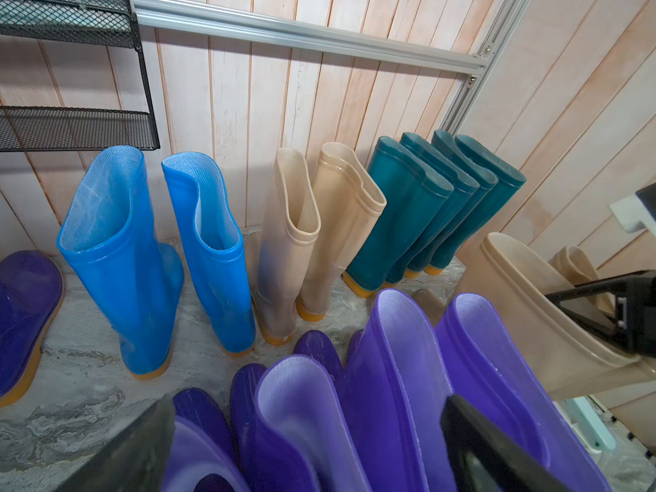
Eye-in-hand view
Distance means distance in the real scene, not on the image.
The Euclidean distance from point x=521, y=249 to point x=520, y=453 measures 13.5 in.
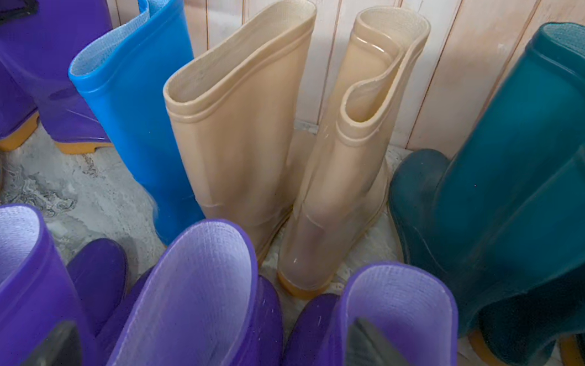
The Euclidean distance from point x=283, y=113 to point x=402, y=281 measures 8.1 in.
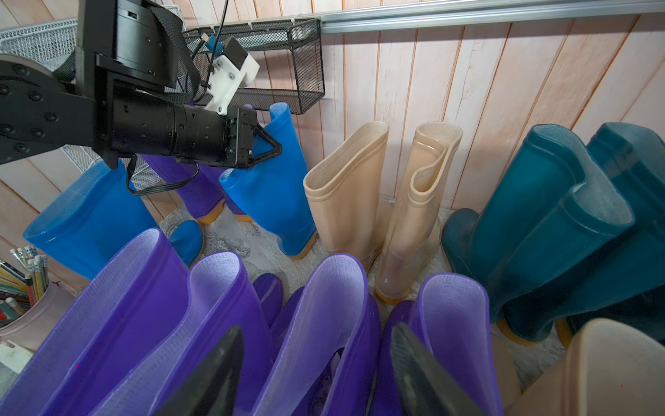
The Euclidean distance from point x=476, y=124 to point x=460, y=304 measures 17.3 in.
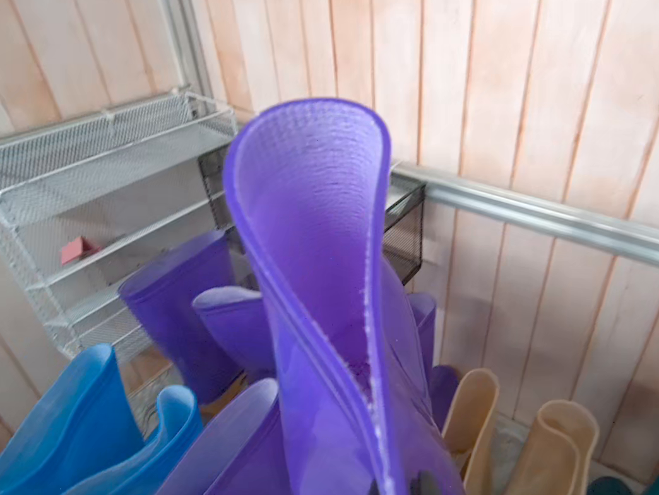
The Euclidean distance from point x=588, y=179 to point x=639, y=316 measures 7.3 in.
